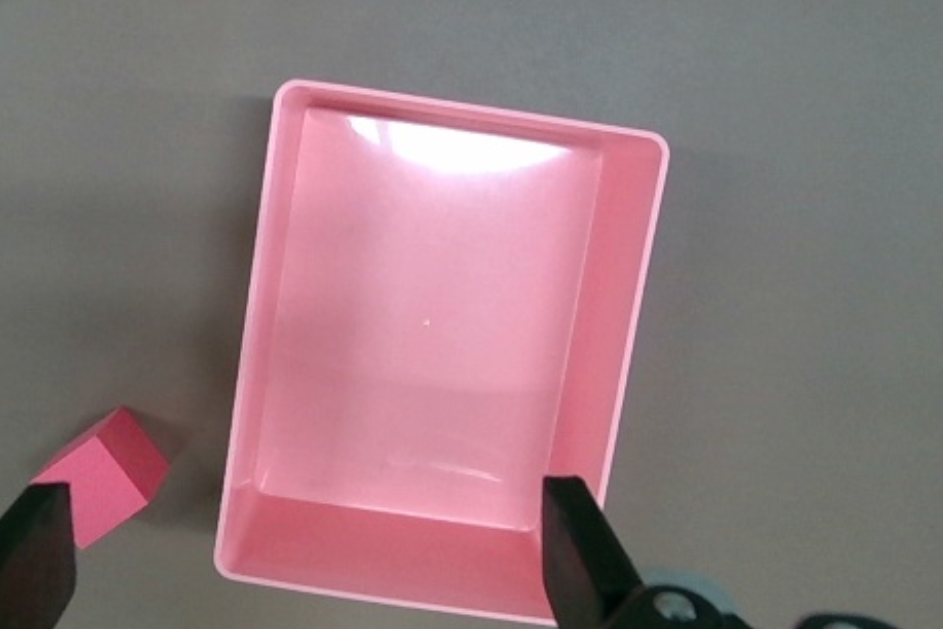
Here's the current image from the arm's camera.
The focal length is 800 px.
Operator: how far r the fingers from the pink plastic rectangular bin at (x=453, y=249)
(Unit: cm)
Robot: I'd put it at 42.4cm.
